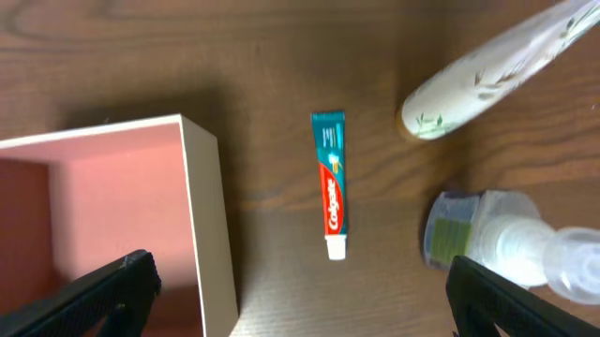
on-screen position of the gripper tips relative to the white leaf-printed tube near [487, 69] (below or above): below
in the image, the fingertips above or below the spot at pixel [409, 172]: below
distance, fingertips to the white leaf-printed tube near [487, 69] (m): 0.145
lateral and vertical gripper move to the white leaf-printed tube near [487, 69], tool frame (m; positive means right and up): (0.099, 0.052)
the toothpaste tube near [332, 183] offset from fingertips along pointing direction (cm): 19.2
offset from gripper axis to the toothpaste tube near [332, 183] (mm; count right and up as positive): (33, -66)
